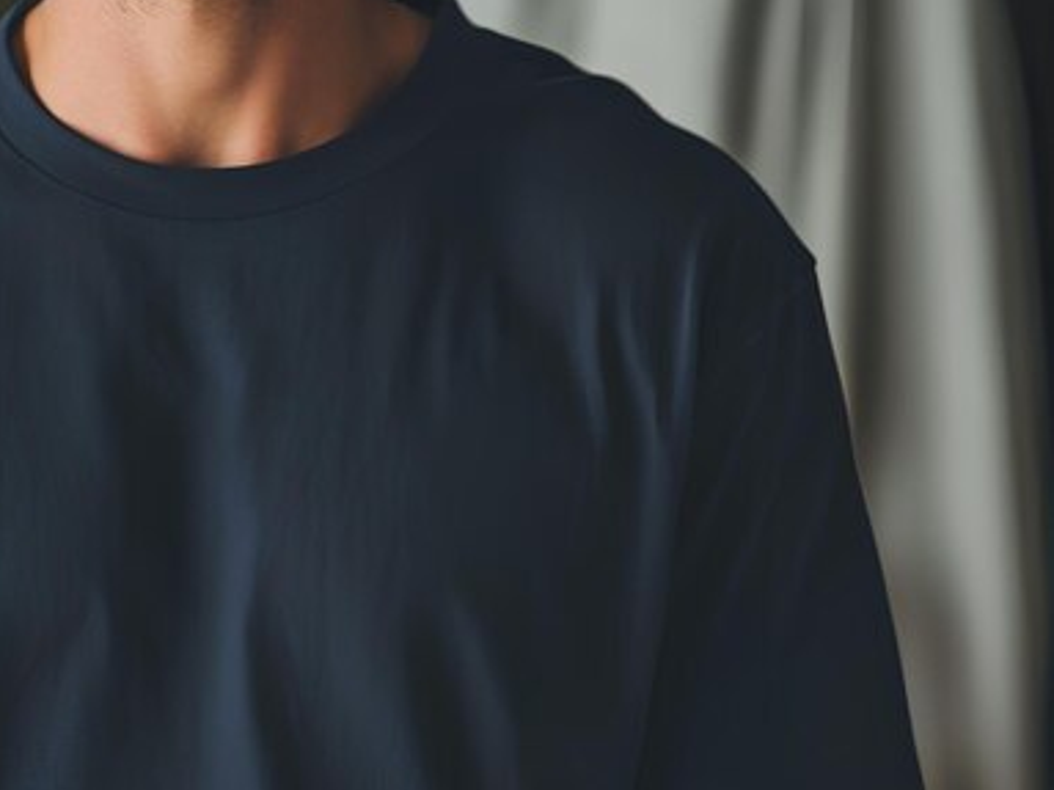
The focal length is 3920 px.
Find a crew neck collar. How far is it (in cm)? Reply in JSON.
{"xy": [216, 183], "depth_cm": 149.3}
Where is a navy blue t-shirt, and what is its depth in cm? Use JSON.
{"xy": [205, 758], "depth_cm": 148.2}
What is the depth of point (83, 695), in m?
1.482
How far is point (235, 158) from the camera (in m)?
1.510
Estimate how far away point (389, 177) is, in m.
1.506
